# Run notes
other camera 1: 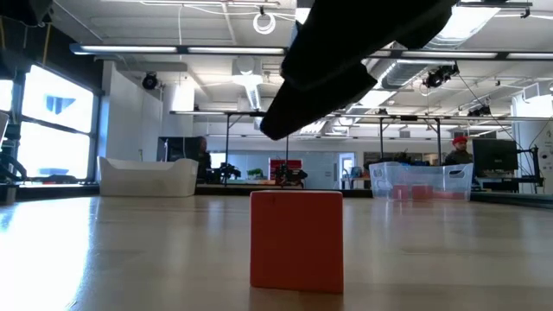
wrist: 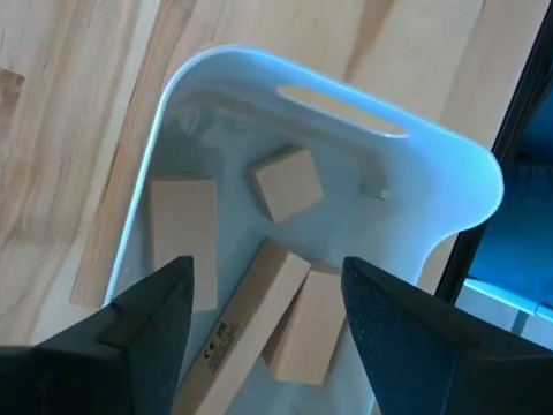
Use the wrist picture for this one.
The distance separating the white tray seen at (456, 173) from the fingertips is ten centimetres.
